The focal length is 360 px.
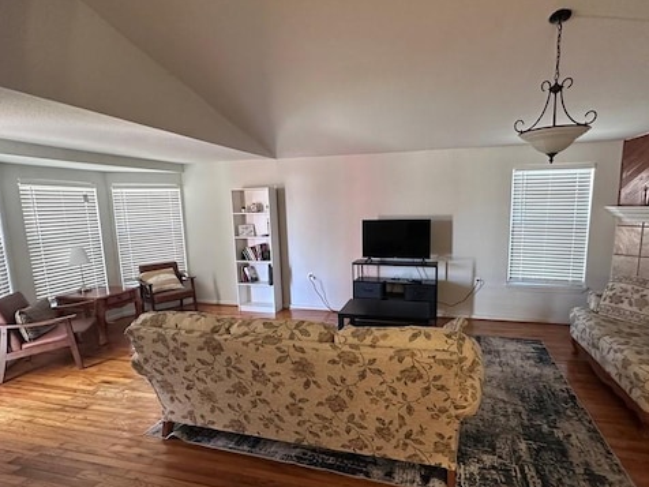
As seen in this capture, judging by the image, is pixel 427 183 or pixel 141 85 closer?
pixel 141 85

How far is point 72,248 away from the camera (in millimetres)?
4475

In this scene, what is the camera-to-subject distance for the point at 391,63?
279 cm

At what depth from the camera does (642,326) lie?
2871 mm

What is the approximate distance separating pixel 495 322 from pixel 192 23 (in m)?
4.50

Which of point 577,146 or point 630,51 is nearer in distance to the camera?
point 630,51

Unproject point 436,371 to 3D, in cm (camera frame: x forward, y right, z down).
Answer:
(173, 57, 65)

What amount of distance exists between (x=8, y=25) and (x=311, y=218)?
374cm

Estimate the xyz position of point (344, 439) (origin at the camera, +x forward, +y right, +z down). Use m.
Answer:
(2.11, 0.13, 1.20)

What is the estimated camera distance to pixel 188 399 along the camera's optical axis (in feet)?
7.85

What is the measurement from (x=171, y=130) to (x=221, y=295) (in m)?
3.40

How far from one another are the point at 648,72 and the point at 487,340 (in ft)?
9.21

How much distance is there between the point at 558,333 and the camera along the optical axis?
404 cm

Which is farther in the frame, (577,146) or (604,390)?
(577,146)

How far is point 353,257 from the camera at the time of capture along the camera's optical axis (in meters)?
5.20

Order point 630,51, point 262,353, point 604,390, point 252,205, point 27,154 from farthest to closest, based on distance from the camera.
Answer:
point 252,205 → point 27,154 → point 604,390 → point 630,51 → point 262,353

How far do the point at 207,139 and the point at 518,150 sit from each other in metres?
3.61

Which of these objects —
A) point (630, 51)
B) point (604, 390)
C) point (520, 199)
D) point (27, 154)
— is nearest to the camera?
point (630, 51)

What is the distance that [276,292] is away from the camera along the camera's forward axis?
545 cm

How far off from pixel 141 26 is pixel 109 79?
16.4 inches

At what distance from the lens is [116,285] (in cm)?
522

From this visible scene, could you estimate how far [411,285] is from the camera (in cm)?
460

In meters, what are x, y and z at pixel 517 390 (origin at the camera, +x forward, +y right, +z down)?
(2.84, 1.64, 1.25)
